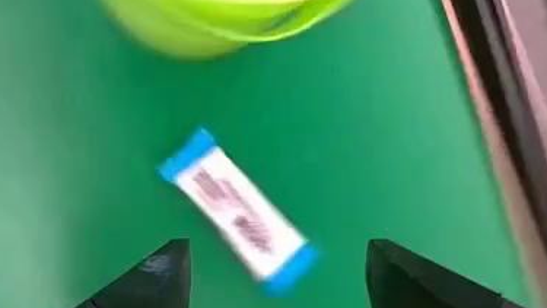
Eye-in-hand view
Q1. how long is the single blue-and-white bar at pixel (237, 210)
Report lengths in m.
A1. 0.098

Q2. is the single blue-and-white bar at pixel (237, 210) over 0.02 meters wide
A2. yes

